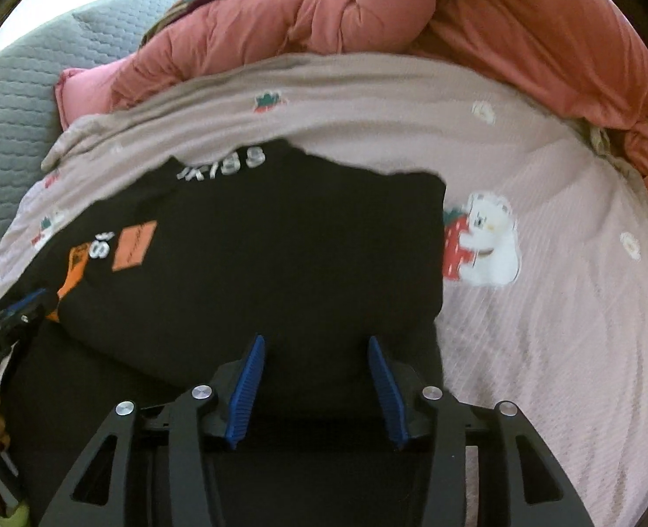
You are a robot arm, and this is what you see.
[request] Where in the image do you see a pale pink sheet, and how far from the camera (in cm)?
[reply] [537, 315], 12.6 cm
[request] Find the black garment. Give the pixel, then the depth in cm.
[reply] [274, 249], 16.2 cm
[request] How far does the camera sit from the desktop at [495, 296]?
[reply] no desktop in view
